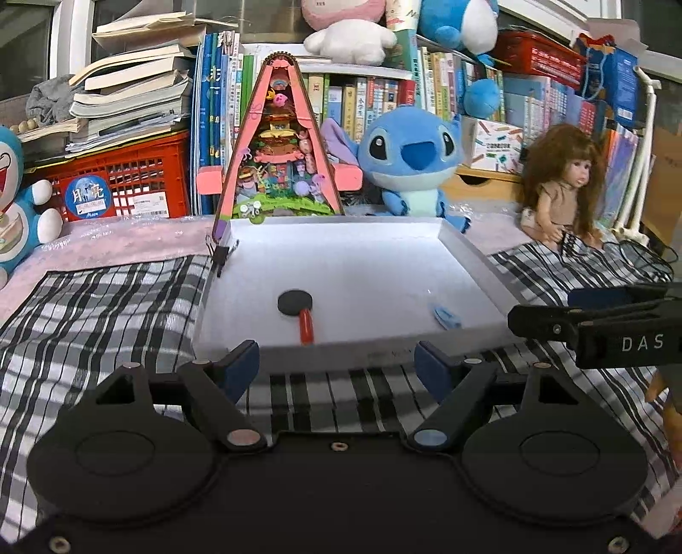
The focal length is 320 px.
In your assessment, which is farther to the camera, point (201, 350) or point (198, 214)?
point (198, 214)

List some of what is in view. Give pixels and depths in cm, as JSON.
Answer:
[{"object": "black binder clip", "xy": [221, 256], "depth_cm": 31.1}, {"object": "red crate", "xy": [119, 188], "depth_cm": 40.9}, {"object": "red handle", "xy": [306, 327], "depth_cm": 26.4}, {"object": "small blue clip", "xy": [446, 318], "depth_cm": 28.7}, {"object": "white shallow box", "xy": [341, 356], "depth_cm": 22.5}, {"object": "doll", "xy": [563, 188], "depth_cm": 46.5}]

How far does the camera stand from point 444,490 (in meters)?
0.04

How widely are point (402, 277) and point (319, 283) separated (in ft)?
0.31

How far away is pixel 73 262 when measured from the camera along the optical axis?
322mm

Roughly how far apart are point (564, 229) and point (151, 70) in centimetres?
74.2

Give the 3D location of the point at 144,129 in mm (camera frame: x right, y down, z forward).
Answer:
(-270, -194, 353)

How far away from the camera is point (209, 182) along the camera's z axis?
396mm

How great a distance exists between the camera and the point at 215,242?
395 mm

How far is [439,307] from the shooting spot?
302mm

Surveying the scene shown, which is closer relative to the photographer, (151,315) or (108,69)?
(151,315)

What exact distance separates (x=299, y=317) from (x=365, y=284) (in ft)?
0.29

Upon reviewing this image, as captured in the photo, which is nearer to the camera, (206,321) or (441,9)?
(206,321)

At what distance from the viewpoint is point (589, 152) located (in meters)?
0.41

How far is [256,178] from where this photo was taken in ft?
1.29

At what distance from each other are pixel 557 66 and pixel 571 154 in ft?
0.82

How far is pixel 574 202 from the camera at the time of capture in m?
0.47

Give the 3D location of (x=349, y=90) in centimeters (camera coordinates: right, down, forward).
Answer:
(1.8, -29.1, 46.6)
